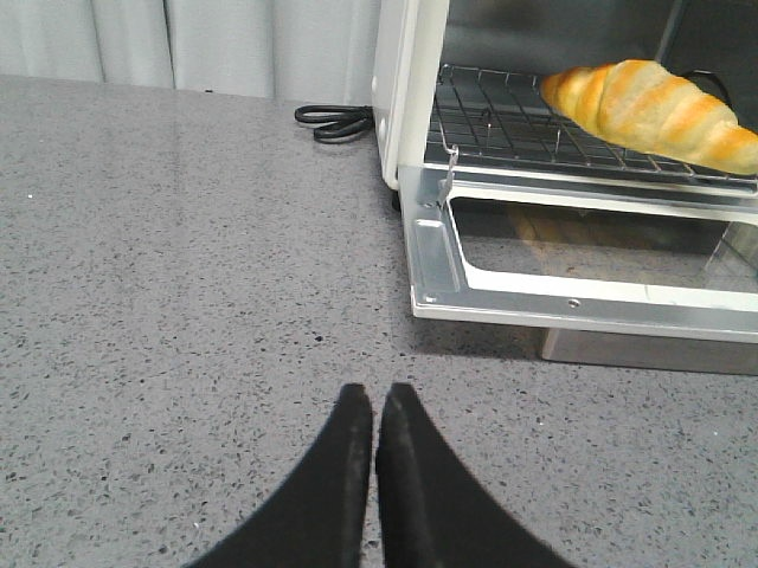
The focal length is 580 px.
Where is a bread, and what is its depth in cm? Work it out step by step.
Position in the image: (630, 103)
Opposite edges: (643, 151), (663, 67)
Size in the image = √((663 - 643)² + (151 - 67)²) = 86 px
True size ≈ 5.5 cm
Distance = focal length · true size / size in the image = 580 · 5.5 / 86 = 37.1 cm
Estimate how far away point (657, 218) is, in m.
0.455
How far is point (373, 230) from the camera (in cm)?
42.1
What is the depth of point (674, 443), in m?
0.276
